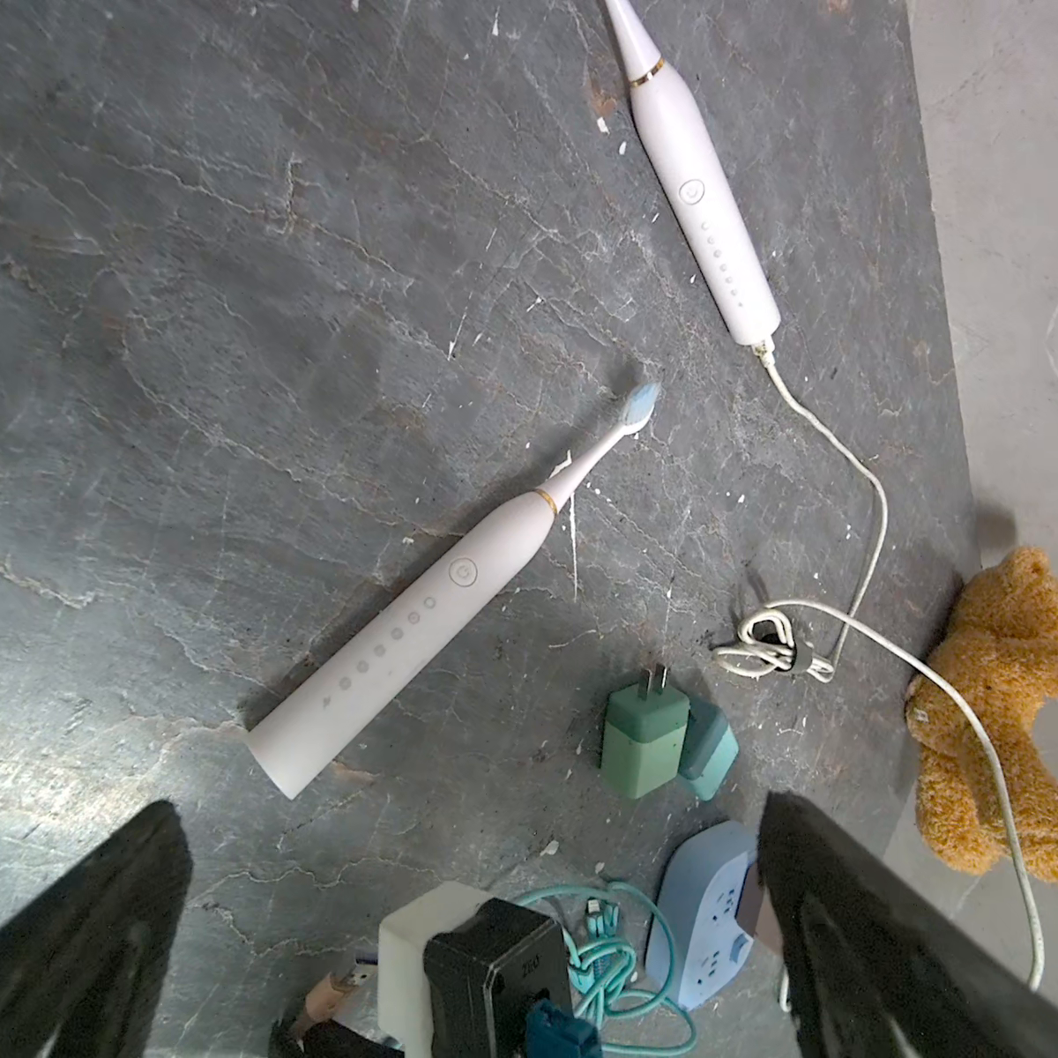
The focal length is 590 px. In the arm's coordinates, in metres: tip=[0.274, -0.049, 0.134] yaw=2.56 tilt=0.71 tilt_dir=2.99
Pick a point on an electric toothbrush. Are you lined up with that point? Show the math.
Electric toothbrush: at (300, 736)
Spot straight below the gripper: (243, 611)
Error right in the image ≈ 0.009 m
Error up in the image ≈ -0.036 m
Image right, in the arm's axes = (cos(yaw), sin(yaw)) = (cos(2.56), sin(2.56)) = (-0.836, 0.549)
Image up, in the arm's axes = (-sin(yaw), cos(yaw)) = (-0.549, -0.836)
Move = error right × image right + error up × image up = 0.009 × (-0.836, 0.549) + (-0.036) × (-0.549, -0.836) = (0.012, 0.035) m
Target = tip + move = (0.274, -0.049) + (0.012, 0.035) = (0.286, -0.014) m
Length of the move = √(0.012² + 0.035²) = 0.037 m
Lined up (within 0.02 m)? 0.037 ≥ 0.02, so no
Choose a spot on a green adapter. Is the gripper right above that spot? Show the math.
Green adapter: at (647, 714)
Spot straight below the gripper: (243, 611)
Error right in the image ≈ 0.186 m
Error up in the image ≈ -0.087 m
Image right, in the arm's axes = (cos(yaw), sin(yaw)) = (cos(2.56), sin(2.56)) = (-0.836, 0.549)
Image up, in the arm's axes = (-sin(yaw), cos(yaw)) = (-0.549, -0.836)
Move = error right × image right + error up × image up = 0.186 × (-0.836, 0.549) + (-0.087) × (-0.549, -0.836) = (-0.108, 0.175) m
Target = tip + move = (0.274, -0.049) + (-0.108, 0.175) = (0.166, 0.126) m
Length of the move = √((-0.108)² + 0.175²) = 0.206 m
Lined up (within 0.02 m)? 0.206 ≥ 0.02, so no
